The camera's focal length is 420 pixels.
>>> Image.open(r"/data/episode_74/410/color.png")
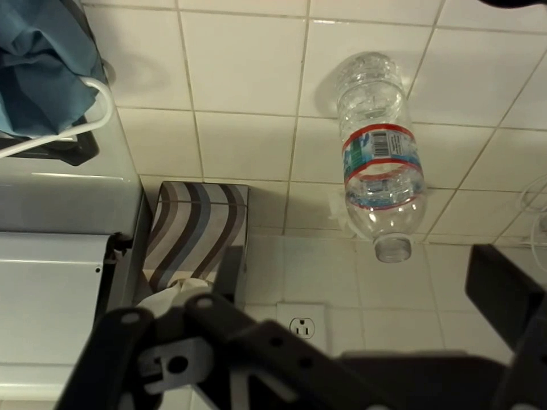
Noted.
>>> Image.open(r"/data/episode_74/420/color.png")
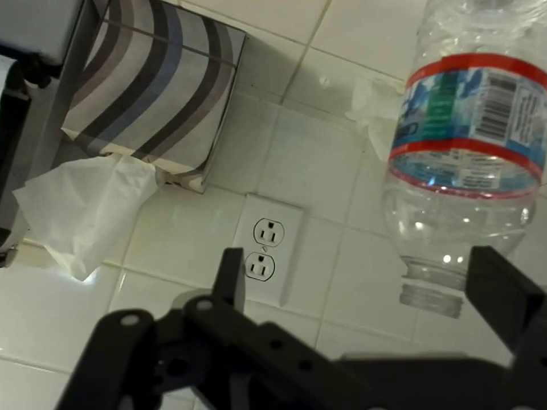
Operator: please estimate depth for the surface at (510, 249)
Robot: Approximately 16.8 cm
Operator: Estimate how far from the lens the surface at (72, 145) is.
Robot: Approximately 39.4 cm
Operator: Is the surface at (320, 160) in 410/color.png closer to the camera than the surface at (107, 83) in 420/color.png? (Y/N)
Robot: N
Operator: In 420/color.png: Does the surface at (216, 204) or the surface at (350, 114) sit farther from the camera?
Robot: The surface at (216, 204)
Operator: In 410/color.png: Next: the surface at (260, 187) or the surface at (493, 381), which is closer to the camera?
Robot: The surface at (493, 381)
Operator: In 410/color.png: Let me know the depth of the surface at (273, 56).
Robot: Approximately 39.1 cm
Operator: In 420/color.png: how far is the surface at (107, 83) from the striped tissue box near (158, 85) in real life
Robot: Approximately 3.9 cm
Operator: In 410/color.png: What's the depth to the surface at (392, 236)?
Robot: Approximately 29.9 cm
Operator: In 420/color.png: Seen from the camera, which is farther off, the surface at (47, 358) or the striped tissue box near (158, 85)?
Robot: The surface at (47, 358)
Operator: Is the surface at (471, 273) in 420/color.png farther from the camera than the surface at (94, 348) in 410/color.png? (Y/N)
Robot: Y
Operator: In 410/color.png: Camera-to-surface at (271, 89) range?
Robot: Approximately 42.3 cm
